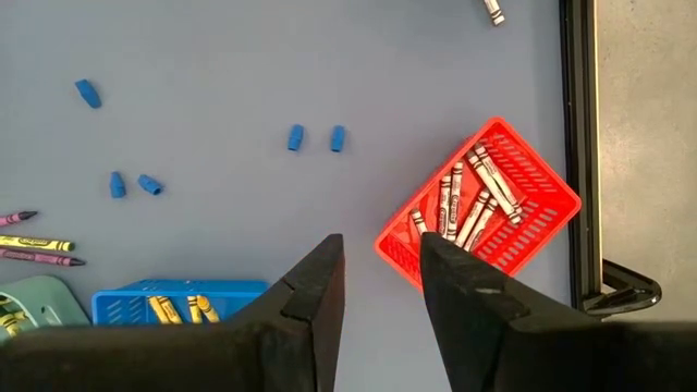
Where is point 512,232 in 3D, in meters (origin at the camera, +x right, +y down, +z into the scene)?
(0.159, 0.037, 0.343)

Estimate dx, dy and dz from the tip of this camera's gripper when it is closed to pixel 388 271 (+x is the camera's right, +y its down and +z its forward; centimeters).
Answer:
(3.1, 6.1, 25.6)

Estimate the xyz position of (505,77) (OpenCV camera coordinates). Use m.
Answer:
(0.152, -0.112, 0.342)

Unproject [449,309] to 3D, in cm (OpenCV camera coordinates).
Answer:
(2.3, 2.7, 8.2)

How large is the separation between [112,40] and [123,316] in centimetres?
25.3

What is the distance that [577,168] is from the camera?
13.55 inches

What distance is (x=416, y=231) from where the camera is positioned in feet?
1.174

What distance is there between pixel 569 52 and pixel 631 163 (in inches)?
47.53

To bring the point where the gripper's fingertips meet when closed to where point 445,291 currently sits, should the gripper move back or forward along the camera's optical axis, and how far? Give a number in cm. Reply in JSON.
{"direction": "back", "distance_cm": 2.5}

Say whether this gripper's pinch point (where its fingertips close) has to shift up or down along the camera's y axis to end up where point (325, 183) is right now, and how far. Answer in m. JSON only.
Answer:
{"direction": "up", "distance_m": 0.029}

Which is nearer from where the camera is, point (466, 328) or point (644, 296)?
point (466, 328)

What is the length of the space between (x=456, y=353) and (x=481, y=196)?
295mm

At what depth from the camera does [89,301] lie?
35.4cm

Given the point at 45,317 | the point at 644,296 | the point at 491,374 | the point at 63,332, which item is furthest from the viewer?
the point at 644,296

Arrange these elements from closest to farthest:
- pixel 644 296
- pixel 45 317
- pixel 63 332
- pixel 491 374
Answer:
pixel 63 332 → pixel 491 374 → pixel 45 317 → pixel 644 296

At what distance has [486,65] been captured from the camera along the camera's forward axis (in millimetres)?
339

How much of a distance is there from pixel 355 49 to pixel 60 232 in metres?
0.334

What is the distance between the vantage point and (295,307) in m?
0.063

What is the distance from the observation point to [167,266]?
1.158 feet

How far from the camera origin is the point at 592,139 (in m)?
0.337

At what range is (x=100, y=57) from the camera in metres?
0.321

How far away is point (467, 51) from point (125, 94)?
0.322 meters

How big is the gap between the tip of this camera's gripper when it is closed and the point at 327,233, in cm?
25.0

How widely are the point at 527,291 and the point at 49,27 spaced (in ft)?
1.387

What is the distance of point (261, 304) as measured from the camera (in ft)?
0.212

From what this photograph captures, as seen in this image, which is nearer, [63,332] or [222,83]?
[63,332]

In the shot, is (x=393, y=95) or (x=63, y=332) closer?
(x=63, y=332)
